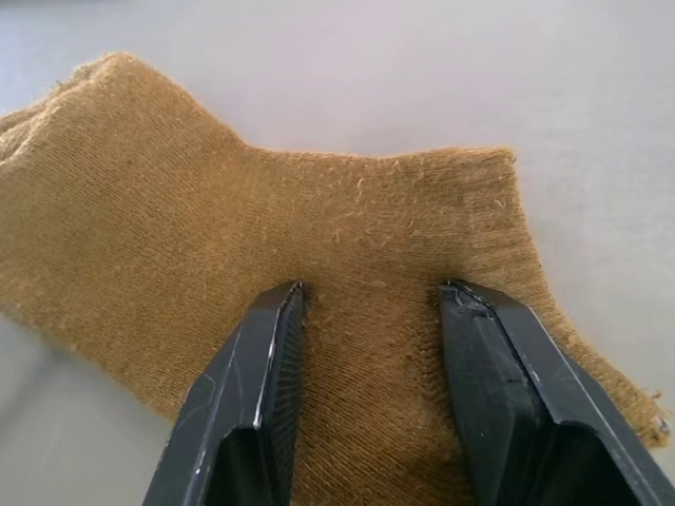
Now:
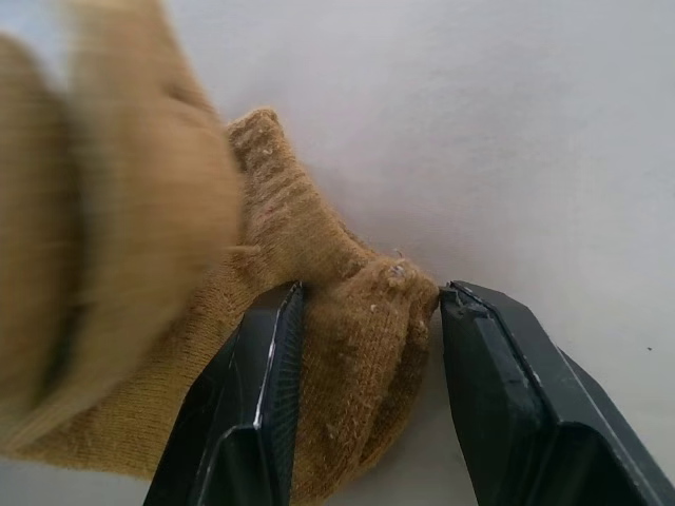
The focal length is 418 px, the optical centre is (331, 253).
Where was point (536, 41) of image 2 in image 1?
[650, 113]
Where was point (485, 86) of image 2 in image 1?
[603, 155]
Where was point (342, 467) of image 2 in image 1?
moved
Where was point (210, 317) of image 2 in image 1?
[332, 401]
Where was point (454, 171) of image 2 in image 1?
[583, 245]
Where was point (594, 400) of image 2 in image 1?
on the gripper
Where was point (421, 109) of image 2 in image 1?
[536, 172]
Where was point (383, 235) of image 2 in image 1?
hidden
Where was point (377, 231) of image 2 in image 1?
hidden
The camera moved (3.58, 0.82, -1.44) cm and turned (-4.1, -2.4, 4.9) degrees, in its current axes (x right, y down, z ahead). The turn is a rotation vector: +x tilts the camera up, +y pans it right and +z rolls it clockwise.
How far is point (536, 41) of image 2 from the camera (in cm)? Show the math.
Match in image 1: (650, 113)
Lens distortion: small
With the camera's turn undone = (650, 113) rotated by (4.1, 2.4, -4.9) degrees = (673, 44)
Parallax in x = 673 - 536 = 137 px
Pixels from centre = 673 - 331 = 342 px
Depth = (focal length * move right - pixels from centre * move ahead) / parallax = (418 * 3.58 - 342 * (-1.44)) / 137 = (1496.44 - (-492.48)) / 137 = 1988.92 / 137 = 14.5 cm
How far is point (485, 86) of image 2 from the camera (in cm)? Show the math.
Match in image 1: (603, 155)
Lens distortion: small
With the camera's turn undone = (603, 155) rotated by (4.1, 2.4, -4.9) degrees = (624, 94)
Parallax in x = 624 - 485 = 139 px
Pixels from centre = 624 - 331 = 293 px
Depth = (focal length * move right - pixels from centre * move ahead) / parallax = (418 * 3.58 - 293 * (-1.44)) / 139 = (1496.44 - (-421.92)) / 139 = 1918.36 / 139 = 13.8 cm
